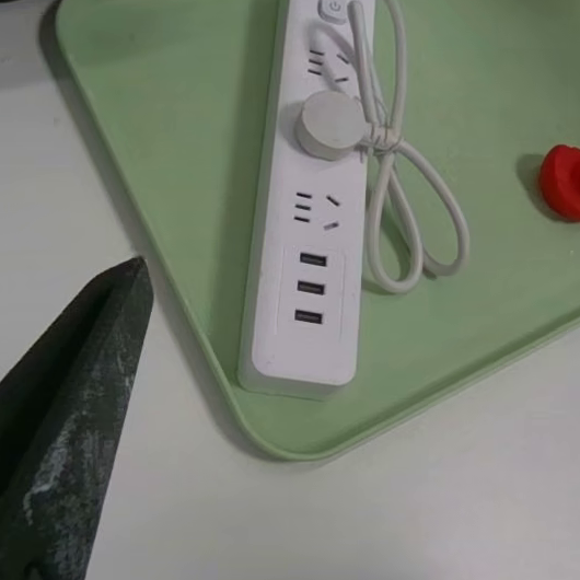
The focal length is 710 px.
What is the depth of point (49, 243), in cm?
32.0
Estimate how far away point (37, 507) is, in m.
0.08
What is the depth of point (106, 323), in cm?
10.3
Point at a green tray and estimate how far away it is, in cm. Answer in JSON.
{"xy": [525, 31], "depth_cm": 46.6}
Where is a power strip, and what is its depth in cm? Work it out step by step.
Location: (306, 241)
Edge pixels: (262, 172), (364, 183)
Apparent span = √((364 - 262)² + (183 - 172)²) = 103 px
Real span ≈ 5.0 cm
Depth = focal length × real span / apparent span = 710 × 5.0 / 103 = 34.5 cm
